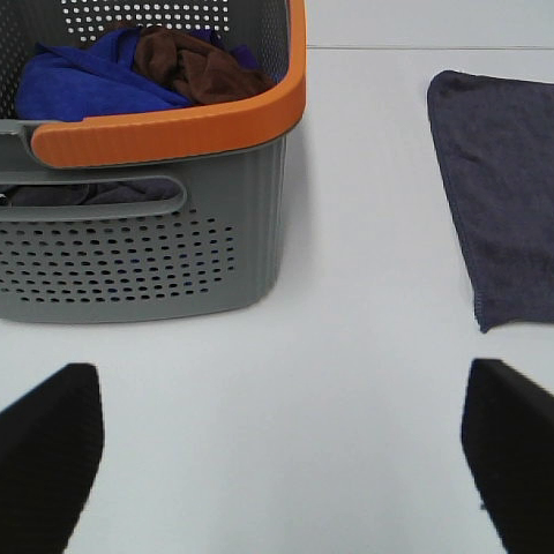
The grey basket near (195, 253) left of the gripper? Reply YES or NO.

YES

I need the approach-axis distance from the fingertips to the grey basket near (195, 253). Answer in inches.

9.7 inches

